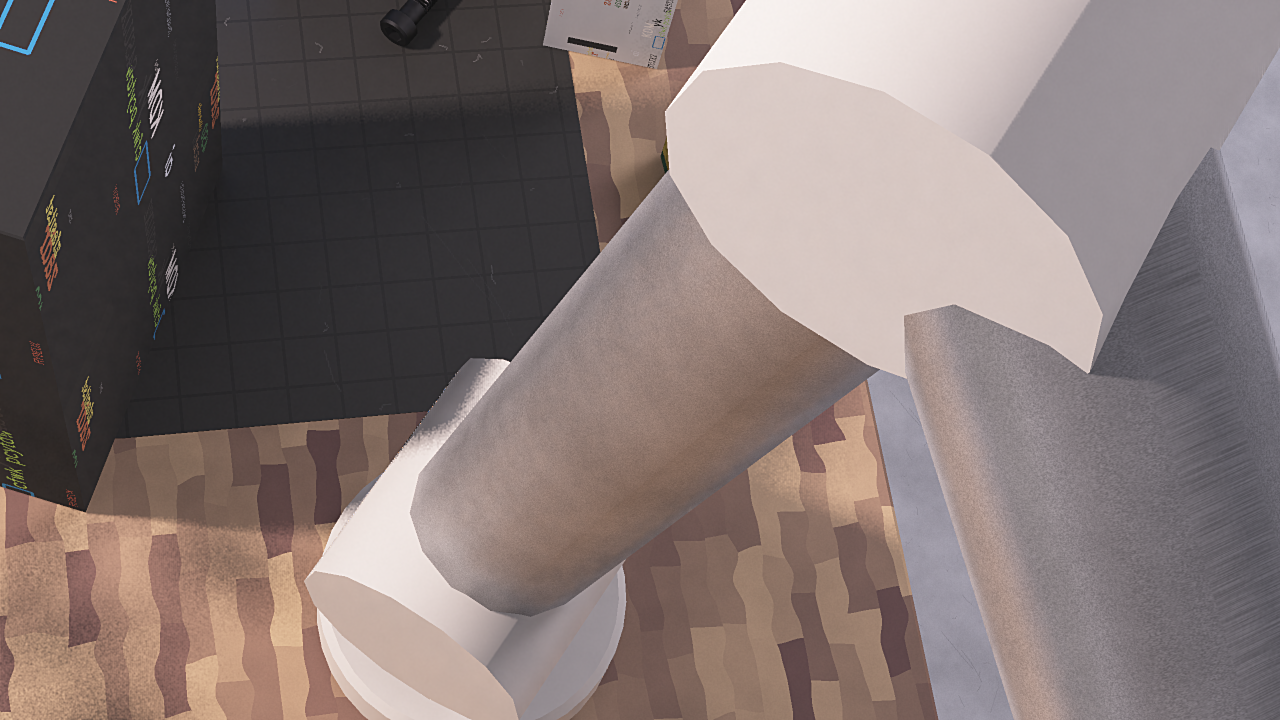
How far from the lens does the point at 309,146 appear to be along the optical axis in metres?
1.171

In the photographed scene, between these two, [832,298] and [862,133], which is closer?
[862,133]

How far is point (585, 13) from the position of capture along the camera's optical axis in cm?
117.9

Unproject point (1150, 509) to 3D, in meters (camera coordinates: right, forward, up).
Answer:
(0.111, 0.504, -0.033)

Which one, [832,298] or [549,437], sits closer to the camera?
[832,298]

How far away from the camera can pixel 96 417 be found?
1.036 meters

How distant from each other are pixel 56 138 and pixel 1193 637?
48.2cm

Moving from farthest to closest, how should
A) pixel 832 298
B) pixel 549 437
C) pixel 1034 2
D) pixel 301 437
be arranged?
pixel 301 437 → pixel 549 437 → pixel 832 298 → pixel 1034 2

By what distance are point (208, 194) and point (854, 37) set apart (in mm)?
722

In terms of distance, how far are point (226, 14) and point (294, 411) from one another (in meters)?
0.223

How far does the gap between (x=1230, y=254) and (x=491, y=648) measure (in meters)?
0.483

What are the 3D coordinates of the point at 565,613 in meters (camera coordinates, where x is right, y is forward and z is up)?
(-0.031, 0.961, -0.105)

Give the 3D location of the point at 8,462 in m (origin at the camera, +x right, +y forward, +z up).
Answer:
(-0.285, 1.043, -0.046)

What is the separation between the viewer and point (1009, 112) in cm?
45.9

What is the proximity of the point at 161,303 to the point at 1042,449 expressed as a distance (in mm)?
681

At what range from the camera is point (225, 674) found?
1.061 m

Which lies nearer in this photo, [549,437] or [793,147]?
[793,147]

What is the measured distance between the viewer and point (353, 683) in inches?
40.78

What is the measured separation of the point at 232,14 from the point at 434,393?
9.18 inches

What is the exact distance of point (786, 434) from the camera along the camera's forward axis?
70.4cm

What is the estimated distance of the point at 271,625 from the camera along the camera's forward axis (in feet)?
3.521

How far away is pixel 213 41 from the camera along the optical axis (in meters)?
1.038

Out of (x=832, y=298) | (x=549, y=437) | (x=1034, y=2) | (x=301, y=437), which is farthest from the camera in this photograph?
(x=301, y=437)
